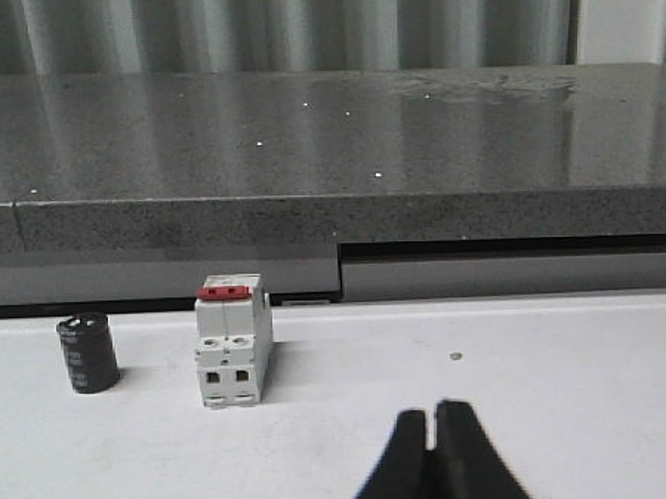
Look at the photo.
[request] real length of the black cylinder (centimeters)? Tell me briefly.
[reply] 5.2 centimetres.
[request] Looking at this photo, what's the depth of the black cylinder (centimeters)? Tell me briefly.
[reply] 47.0 centimetres, roughly.
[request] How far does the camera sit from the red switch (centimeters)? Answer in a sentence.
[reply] It's roughly 45.6 centimetres from the lens.
